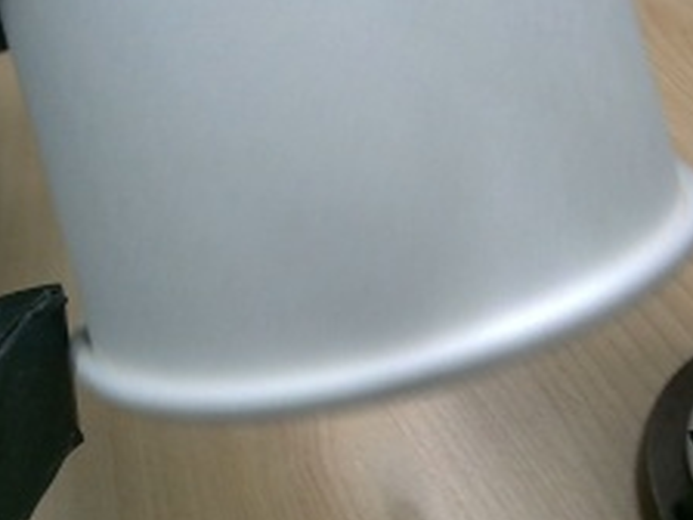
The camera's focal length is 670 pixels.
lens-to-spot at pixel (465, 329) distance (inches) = 3
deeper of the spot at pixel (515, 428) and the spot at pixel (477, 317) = spot at pixel (515, 428)
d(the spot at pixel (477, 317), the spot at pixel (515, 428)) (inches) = 5
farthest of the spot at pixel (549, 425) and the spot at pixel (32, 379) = spot at pixel (549, 425)
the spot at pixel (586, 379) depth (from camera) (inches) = 8
